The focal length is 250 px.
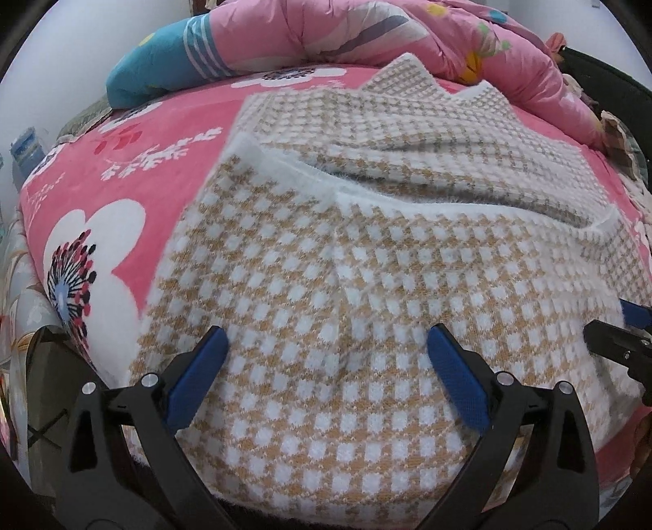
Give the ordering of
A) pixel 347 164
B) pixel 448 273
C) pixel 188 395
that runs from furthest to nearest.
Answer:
pixel 347 164 > pixel 448 273 > pixel 188 395

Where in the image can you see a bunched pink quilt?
(326, 33)

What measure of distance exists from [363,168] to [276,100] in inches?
4.54

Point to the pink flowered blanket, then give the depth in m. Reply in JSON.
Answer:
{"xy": [142, 182], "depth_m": 0.191}

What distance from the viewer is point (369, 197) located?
0.443 ft

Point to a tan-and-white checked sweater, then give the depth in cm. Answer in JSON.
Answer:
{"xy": [366, 285], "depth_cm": 11.2}

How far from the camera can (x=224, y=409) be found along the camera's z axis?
85 millimetres

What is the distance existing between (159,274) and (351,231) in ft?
0.329

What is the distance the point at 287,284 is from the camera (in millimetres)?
114

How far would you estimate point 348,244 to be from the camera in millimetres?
124

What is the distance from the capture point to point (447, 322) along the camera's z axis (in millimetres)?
101

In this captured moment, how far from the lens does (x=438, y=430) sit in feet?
0.248

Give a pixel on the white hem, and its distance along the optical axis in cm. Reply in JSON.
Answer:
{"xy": [407, 204], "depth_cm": 13.5}

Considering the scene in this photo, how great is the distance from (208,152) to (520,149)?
0.287 m

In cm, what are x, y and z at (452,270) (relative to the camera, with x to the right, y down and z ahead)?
(6.0, 0.5, 11.2)

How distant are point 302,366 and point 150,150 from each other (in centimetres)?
31.7

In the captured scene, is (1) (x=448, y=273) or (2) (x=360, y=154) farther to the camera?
(2) (x=360, y=154)

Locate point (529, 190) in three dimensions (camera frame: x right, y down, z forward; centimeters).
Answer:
(13.7, -4.8, 12.6)

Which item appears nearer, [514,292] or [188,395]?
[188,395]

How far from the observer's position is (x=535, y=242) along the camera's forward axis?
111 mm

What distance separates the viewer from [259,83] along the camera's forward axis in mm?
414
